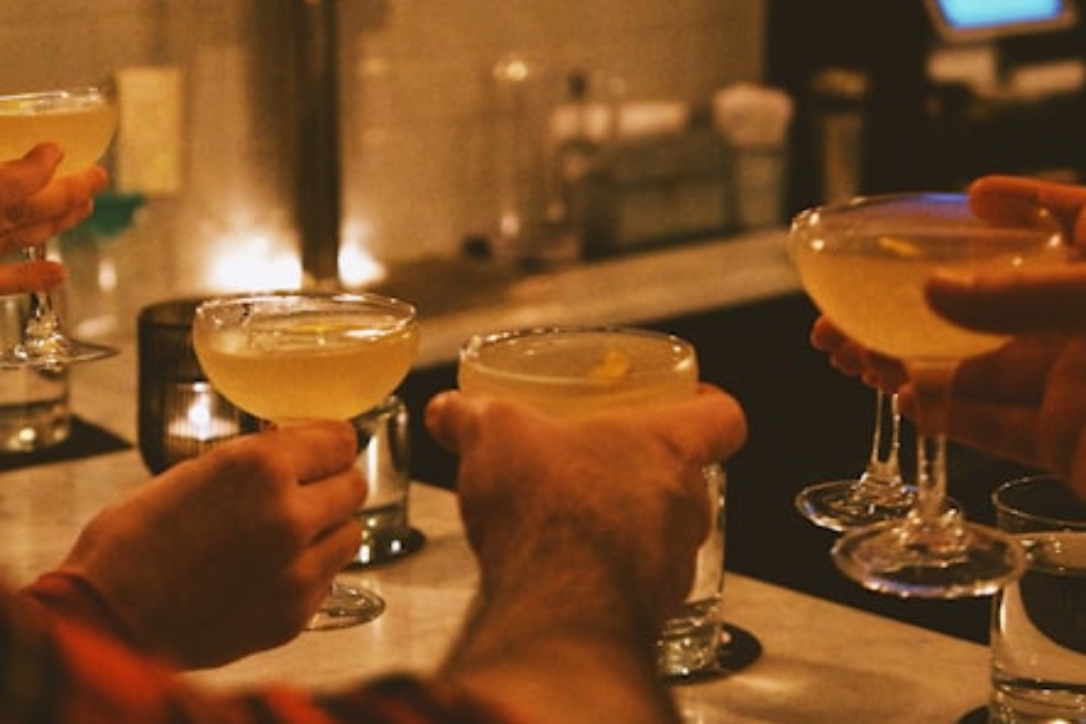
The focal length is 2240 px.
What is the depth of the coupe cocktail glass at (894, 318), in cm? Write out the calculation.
Edge pixels: (927, 192), (887, 596)
Actual size: about 25.8 cm
Size in pixels = sqrt((927 - 887)^2 + (596 - 192)^2) = 406 px
Distance from the camera = focal length * actual size / size in pixels = 2240 * 25.8 / 406 = 142.3 cm
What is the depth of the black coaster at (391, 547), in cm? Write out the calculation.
Edge pixels: (347, 569), (424, 535)
Actual size: about 7.6 cm
Size in pixels = sqrt((424 - 347)^2 + (569 - 535)^2) = 84 px
Distance from the camera = focal length * actual size / size in pixels = 2240 * 7.6 / 84 = 202.7 cm
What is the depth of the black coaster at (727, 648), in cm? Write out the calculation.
Edge pixels: (674, 684), (738, 625)
Actual size: about 6.7 cm
Size in pixels = sqrt((738 - 674)^2 + (684 - 625)^2) = 87 px
Distance from the camera = focal length * actual size / size in pixels = 2240 * 6.7 / 87 = 172.5 cm
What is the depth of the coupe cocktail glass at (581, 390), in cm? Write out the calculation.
Edge pixels: (470, 338), (708, 670)
Actual size: about 26.0 cm
Size in pixels = sqrt((708 - 470)^2 + (670 - 338)^2) = 408 px
Distance from the camera = focal length * actual size / size in pixels = 2240 * 26.0 / 408 = 142.7 cm
